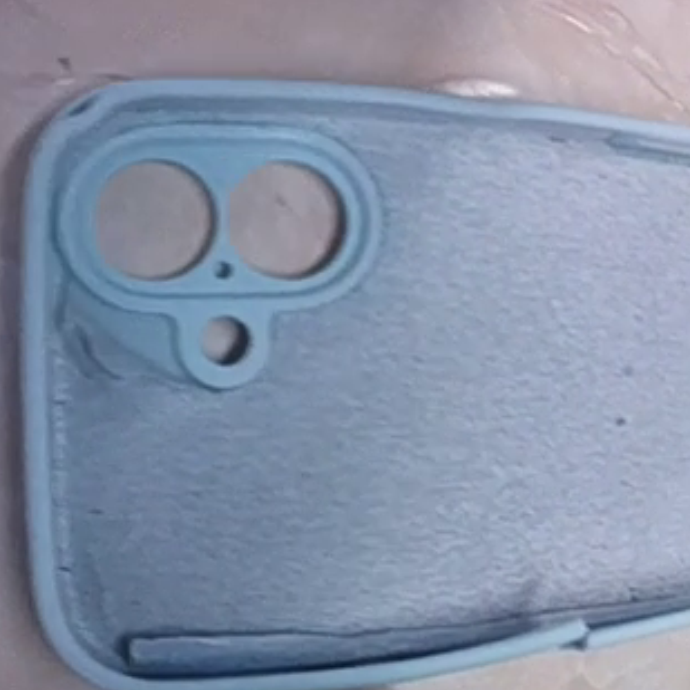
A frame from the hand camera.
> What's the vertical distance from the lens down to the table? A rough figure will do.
approx. 4 inches
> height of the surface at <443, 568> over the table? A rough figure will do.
approx. 0 inches
